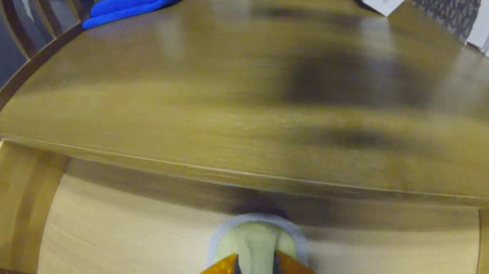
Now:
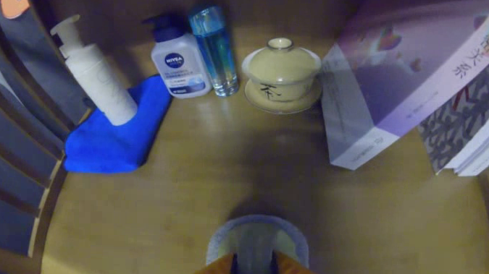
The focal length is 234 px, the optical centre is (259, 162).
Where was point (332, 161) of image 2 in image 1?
[364, 0]
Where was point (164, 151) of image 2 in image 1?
[193, 2]
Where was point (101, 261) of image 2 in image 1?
[74, 76]
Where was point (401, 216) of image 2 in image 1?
[441, 53]
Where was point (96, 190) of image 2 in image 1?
[106, 32]
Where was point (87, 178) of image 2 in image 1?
[100, 30]
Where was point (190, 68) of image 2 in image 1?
out of view
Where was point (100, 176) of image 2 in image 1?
[116, 25]
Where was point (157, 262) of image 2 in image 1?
[150, 52]
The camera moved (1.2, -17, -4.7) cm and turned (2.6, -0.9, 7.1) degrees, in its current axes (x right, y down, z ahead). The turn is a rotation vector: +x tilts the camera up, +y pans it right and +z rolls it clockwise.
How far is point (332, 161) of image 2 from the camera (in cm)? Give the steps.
Match in image 1: (364, 0)
Lens distortion: too large to triangulate
Depth by eye ≈ 19.9 cm
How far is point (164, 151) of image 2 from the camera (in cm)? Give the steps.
Match in image 1: (193, 2)
Lens distortion: too large to triangulate
Depth by eye ≈ 24.6 cm
